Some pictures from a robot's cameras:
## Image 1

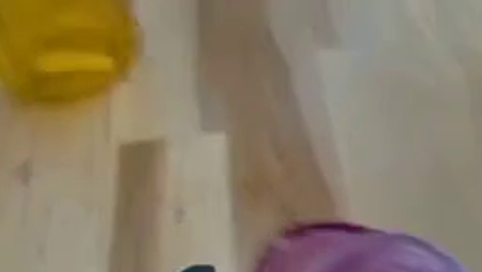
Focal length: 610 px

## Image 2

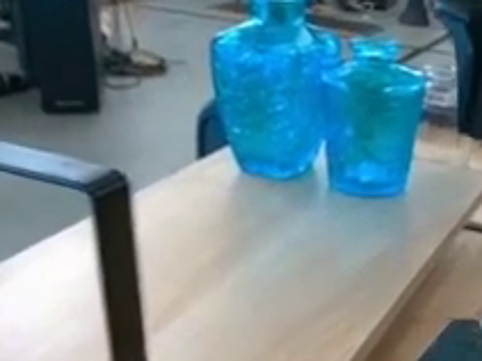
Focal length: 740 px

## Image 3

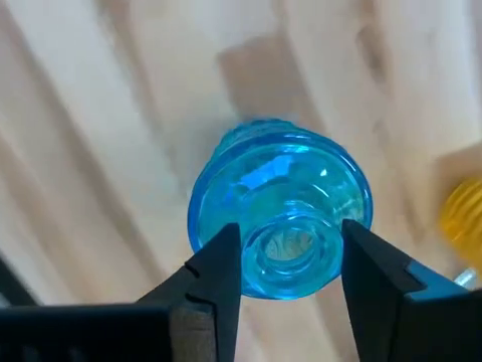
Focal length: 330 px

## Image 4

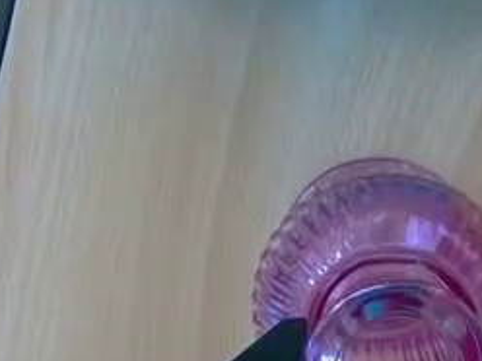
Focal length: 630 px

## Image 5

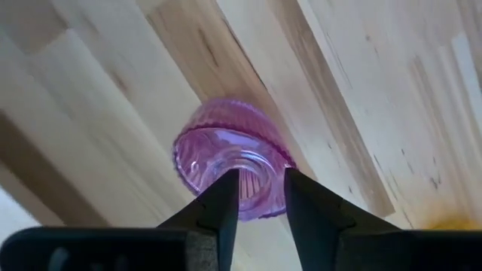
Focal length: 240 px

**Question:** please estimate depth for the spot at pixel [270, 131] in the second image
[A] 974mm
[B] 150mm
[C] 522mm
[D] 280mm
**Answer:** [C]

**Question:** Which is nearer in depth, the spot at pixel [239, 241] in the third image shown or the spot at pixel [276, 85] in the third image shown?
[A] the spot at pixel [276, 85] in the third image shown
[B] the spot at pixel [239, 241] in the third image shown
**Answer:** [B]

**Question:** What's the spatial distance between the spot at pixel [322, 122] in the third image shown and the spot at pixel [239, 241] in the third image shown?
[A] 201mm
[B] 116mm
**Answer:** [B]

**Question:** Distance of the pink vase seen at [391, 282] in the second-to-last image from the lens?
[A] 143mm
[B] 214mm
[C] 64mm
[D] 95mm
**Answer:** [D]

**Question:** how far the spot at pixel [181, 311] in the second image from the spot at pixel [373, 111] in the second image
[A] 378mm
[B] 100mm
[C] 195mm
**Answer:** [C]

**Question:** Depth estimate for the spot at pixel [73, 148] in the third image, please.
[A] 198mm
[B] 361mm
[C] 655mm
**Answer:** [A]

